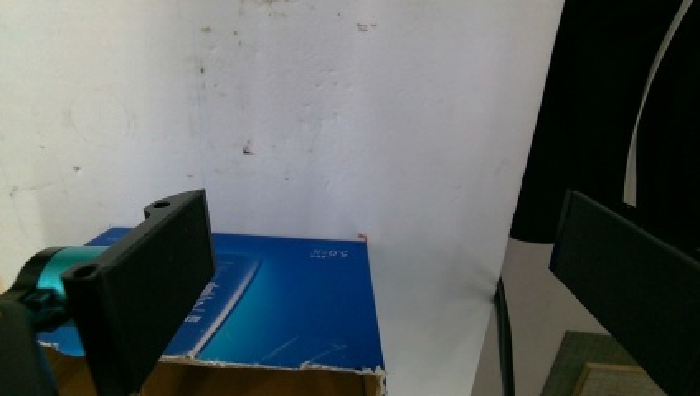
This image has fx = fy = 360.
(1) Can you tell how far the surface at (x=93, y=28) is from the camera?
Solution: About 28.4 cm.
(2) Which has the lower depth value, the surface at (x=33, y=122) or the surface at (x=195, y=319)?
Solution: The surface at (x=195, y=319).
(3) Where along the depth axis is the surface at (x=33, y=111), counting from the camera?
Solution: About 30.3 cm.
(4) How far away does the surface at (x=37, y=86) sit from the point where this was shot?
Solution: About 29.6 cm.
(5) How far off is the surface at (x=42, y=200) from whoever took this picture?
Solution: About 32.7 cm.
(6) distance from the surface at (x=93, y=28) to the surface at (x=240, y=56)?
Solution: About 11.7 cm.
(7) Please compute the straight-line distance between the surface at (x=37, y=86) and the surface at (x=33, y=122).
Solution: About 3.2 cm.
(8) Checking: how far is the surface at (x=240, y=56) from my camera right now?
Solution: About 29.4 cm.
